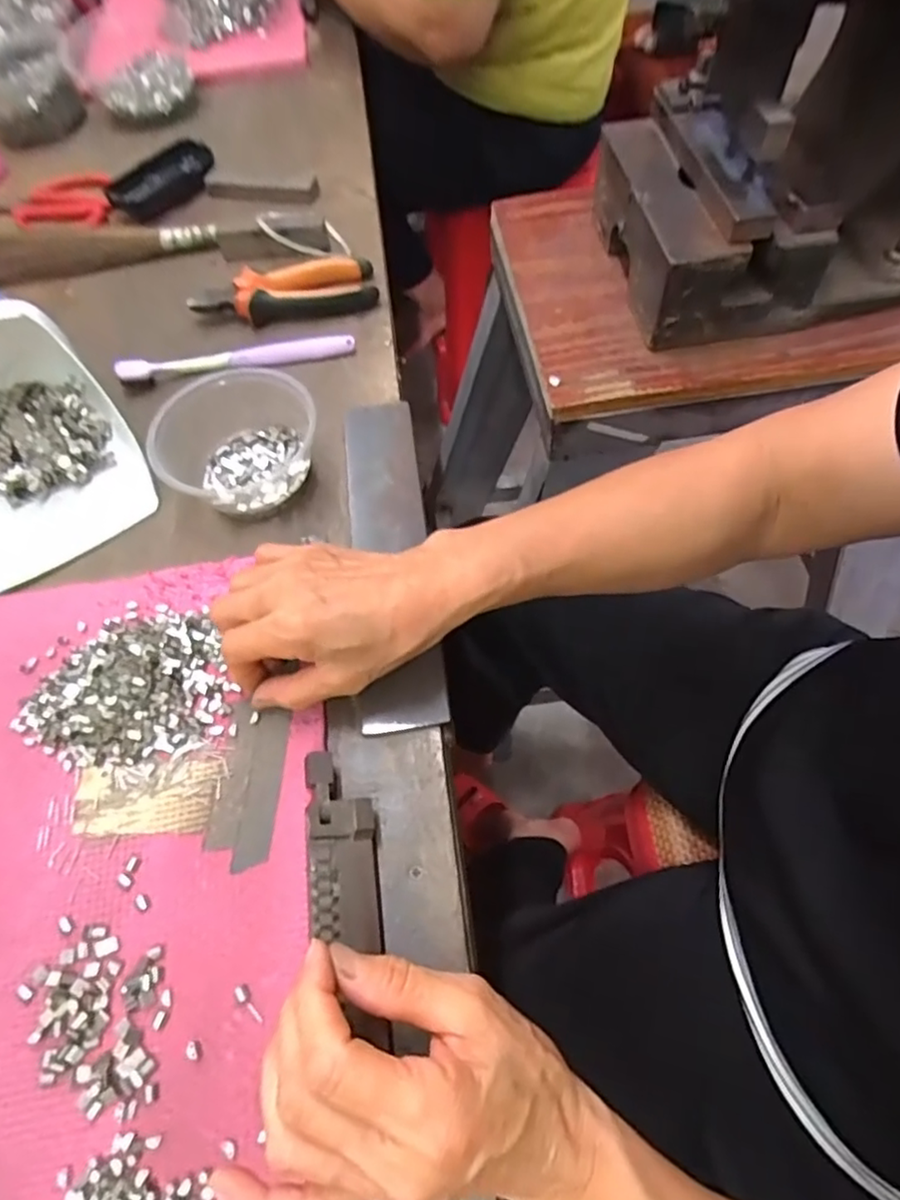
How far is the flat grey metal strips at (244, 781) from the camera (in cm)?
33.9
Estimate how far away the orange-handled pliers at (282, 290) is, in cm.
53.4
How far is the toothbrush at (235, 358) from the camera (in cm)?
50.0
